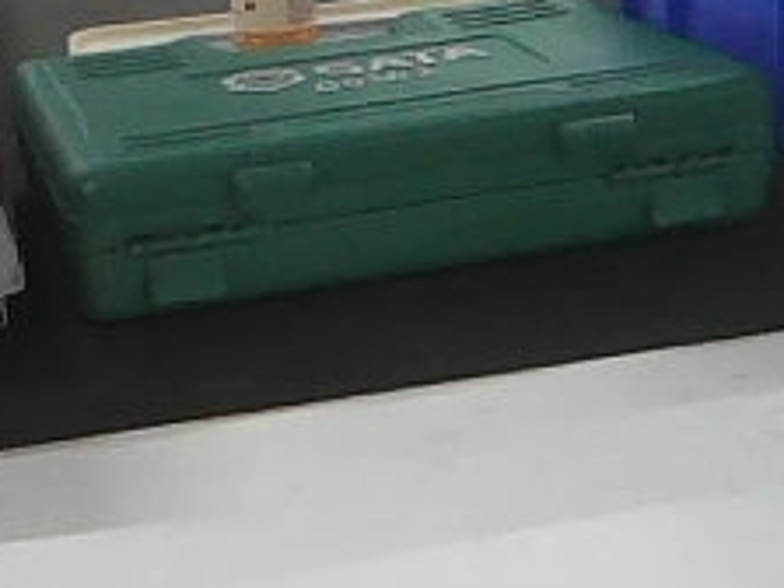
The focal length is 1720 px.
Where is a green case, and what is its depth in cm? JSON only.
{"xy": [432, 138], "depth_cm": 78.9}
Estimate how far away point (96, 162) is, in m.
0.772
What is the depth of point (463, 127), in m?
0.790
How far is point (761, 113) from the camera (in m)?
0.816
